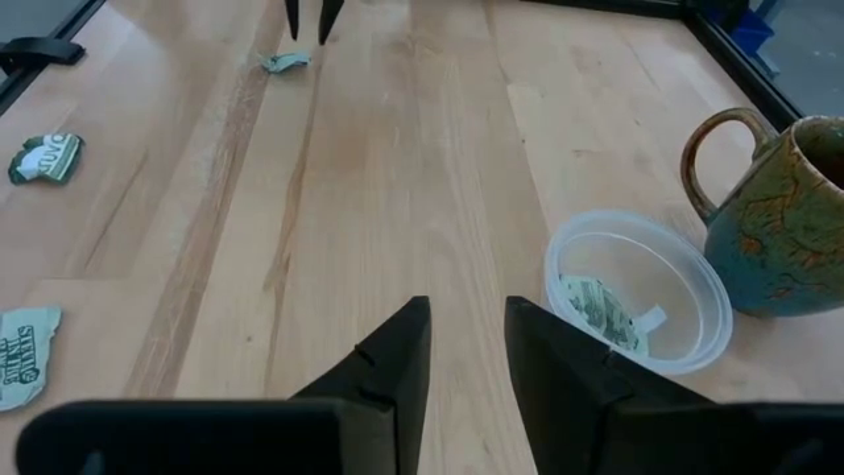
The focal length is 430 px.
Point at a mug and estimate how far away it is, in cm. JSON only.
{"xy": [774, 238], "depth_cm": 24.2}
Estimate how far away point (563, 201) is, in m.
0.34
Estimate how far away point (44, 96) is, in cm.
34.8
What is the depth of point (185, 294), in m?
0.25
